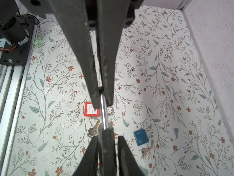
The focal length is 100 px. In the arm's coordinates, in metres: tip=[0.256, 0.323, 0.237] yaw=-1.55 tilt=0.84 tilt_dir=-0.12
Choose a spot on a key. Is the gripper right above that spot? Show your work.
Key: pixel (104, 115)
Spot straight below the gripper: (107, 141)
Gap right in the picture ≈ -0.007 m
Gap up in the picture ≈ 0.019 m
Picture right, in the arm's axes = (cos(yaw), sin(yaw)) = (cos(-1.55), sin(-1.55)) = (0.021, -1.000)
Picture up, in the arm's axes = (-sin(yaw), cos(yaw)) = (1.000, 0.021)
Move = gap right × picture right + gap up × picture up = -0.007 × (0.021, -1.000) + 0.019 × (1.000, 0.021) = (0.019, 0.007) m
Goal = tip + move = (0.256, 0.323) + (0.019, 0.007) = (0.275, 0.330) m
Distance to move = √(0.019² + 0.007²) = 0.02025 m
Lined up (within 0.02 m)? 0.02025 ≥ 0.02, so no
